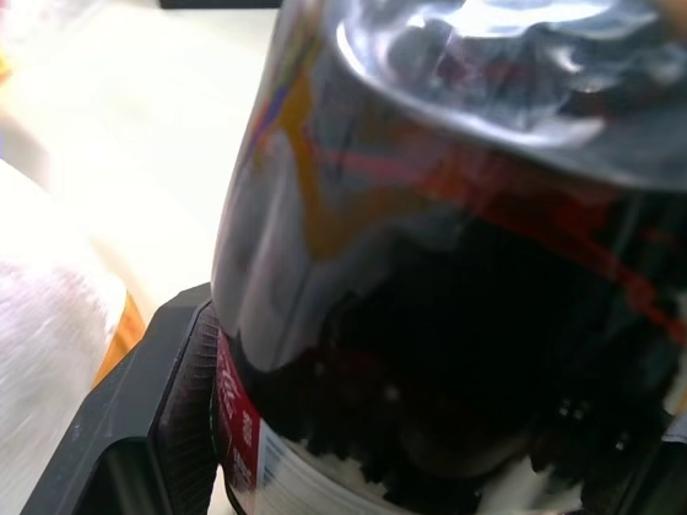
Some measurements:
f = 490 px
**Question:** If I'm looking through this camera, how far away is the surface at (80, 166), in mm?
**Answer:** 208 millimeters

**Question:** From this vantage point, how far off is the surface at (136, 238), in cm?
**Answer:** 18.9 centimeters

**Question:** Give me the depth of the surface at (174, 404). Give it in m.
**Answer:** 0.060 meters

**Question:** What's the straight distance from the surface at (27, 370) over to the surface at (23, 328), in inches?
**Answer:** 0.3 inches

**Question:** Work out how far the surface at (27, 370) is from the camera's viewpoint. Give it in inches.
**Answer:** 3.3 inches

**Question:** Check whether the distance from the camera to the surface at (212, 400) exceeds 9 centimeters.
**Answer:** no

